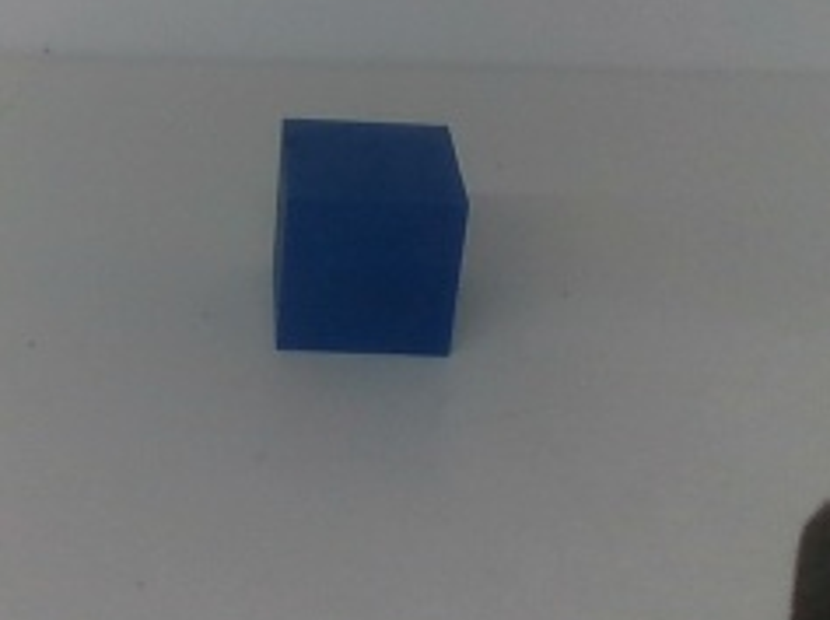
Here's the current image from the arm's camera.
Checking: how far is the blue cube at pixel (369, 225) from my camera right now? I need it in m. Maybe 0.437 m.
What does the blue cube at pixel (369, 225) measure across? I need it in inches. 2.0 in, roughly.
